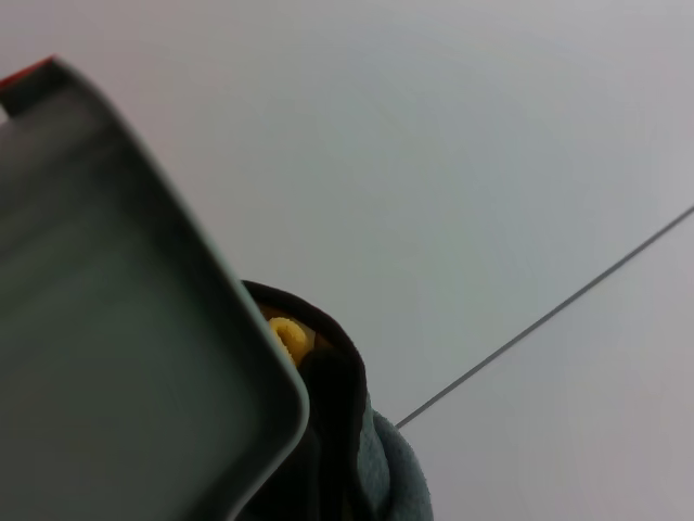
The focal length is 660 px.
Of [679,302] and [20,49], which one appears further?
[679,302]

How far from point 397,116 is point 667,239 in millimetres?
245

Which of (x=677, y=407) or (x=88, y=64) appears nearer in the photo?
(x=88, y=64)

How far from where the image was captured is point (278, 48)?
0.456 meters

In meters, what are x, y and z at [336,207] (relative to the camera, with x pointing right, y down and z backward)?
(-0.002, -0.040, -0.468)

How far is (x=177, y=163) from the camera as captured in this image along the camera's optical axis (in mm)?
444

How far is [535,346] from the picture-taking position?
1.681ft

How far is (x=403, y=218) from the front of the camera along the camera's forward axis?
479 mm

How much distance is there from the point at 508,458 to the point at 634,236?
20.1 centimetres

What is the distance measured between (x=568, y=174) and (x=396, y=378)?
0.203 m

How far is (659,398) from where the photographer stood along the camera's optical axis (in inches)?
21.41

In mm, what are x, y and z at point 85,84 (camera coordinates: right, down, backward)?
(-163, -115, -427)

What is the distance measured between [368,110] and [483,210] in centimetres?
11.3

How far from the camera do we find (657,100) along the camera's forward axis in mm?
517

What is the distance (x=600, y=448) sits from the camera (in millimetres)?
533

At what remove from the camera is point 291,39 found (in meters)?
0.458

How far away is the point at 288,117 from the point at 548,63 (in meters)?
0.202

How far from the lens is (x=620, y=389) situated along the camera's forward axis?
21.02 inches

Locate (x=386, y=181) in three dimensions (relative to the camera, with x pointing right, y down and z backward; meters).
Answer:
(0.034, -0.059, -0.475)

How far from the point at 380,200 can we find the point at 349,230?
31 millimetres
